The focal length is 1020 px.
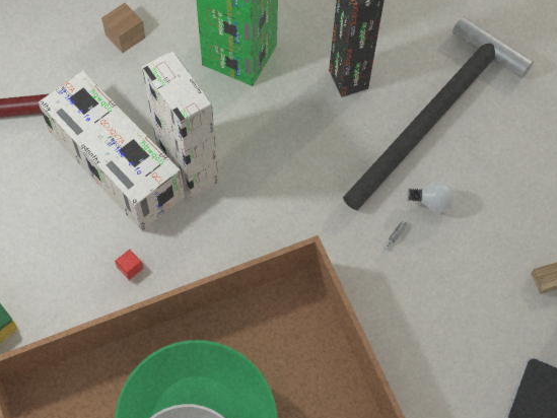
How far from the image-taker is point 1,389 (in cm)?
113.7

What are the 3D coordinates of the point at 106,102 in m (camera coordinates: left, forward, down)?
(0.211, 1.243, -0.130)

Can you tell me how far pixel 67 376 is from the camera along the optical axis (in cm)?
116.9

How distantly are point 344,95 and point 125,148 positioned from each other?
304mm

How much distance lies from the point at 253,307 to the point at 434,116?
0.339 meters

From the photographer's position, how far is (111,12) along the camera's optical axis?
1.345m

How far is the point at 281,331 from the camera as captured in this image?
119.7 cm

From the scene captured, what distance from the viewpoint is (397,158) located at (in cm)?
127.5

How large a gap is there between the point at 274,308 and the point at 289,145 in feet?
0.730

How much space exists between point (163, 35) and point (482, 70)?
1.393 feet

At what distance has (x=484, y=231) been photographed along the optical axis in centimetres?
125.9

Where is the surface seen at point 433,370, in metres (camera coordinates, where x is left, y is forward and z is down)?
(-0.178, 1.183, 0.186)

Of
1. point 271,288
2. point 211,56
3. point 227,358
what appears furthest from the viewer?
point 211,56

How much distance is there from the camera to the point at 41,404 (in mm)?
1154

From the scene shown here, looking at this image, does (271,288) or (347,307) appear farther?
(271,288)

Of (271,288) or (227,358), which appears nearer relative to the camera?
(227,358)

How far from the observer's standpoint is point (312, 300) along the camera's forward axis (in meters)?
1.214
